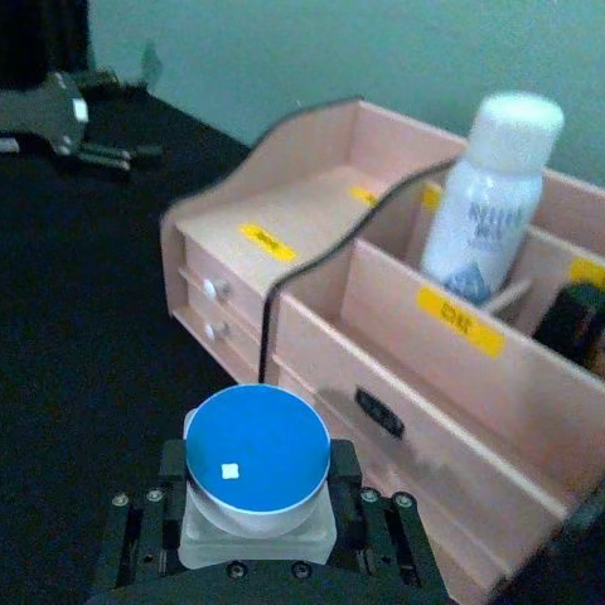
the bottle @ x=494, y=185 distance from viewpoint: 22.8 centimetres
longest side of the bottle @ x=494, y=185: 9.9 centimetres
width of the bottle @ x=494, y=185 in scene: 4.2 centimetres
